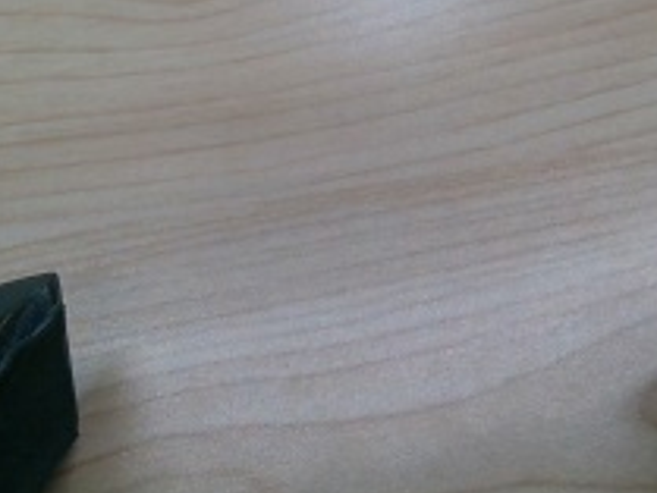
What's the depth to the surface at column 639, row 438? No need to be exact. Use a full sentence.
From the viewpoint of this photo, the surface at column 639, row 438 is 4 inches away.

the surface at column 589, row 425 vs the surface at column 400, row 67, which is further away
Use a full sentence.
Of the surface at column 589, row 425 and the surface at column 400, row 67, the one sitting further away is the surface at column 400, row 67.

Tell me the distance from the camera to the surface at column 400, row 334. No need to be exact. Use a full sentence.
Looking through the camera, the surface at column 400, row 334 is about 4 inches away.

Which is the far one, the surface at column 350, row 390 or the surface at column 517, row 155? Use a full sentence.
Looking at the surface at column 350, row 390 and the surface at column 517, row 155, the one further back is the surface at column 517, row 155.

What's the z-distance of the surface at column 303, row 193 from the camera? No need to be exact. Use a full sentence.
In this image, the depth of the surface at column 303, row 193 is roughly 5 inches.

